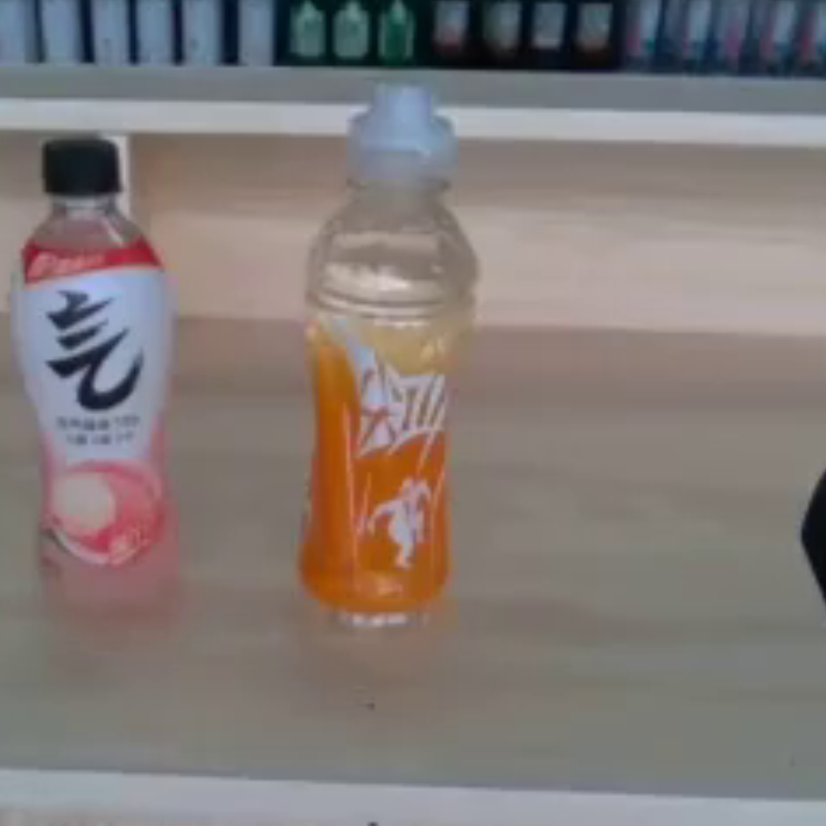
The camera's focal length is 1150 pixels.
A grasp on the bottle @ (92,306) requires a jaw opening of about 0.06 meters.
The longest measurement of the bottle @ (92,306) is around 0.17 meters.
